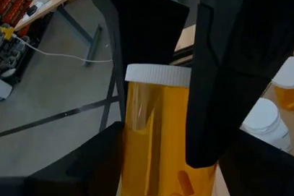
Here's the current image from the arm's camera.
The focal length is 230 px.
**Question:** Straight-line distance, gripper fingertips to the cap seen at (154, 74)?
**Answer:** 3.8 cm

